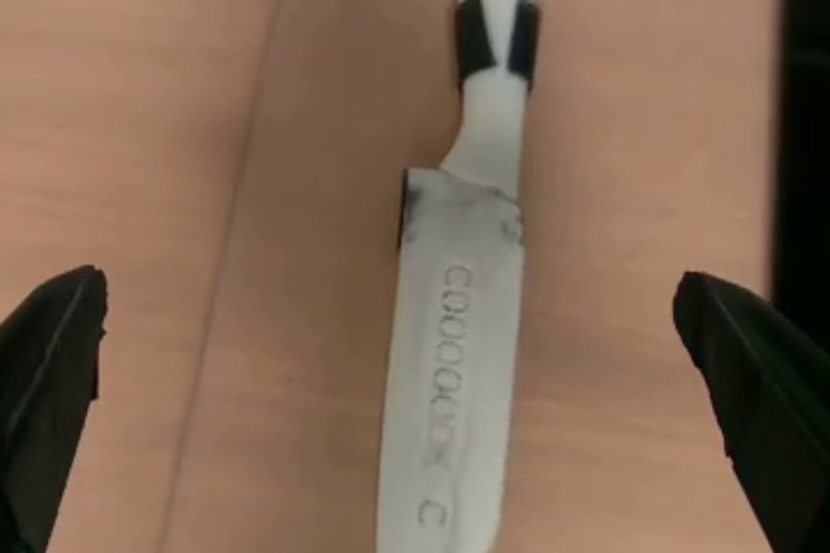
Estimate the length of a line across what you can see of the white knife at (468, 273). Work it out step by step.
Actual span ≈ 4.4 cm
Opposite edges: (400, 267), (522, 278)
Apparent span = √((522 - 400)² + (278 - 267)²) = 122 px
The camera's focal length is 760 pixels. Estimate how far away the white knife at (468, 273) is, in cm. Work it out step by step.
Depth = focal length × actual span / apparent span = 760 × 4.4 / 122 = 27.4 cm
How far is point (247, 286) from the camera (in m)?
0.288
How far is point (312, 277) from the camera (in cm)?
28.8
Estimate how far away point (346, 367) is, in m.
0.279
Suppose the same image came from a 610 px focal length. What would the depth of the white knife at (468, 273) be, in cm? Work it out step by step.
Depth = focal length × actual span / apparent span = 610 × 4.4 / 122 = 22.0 cm
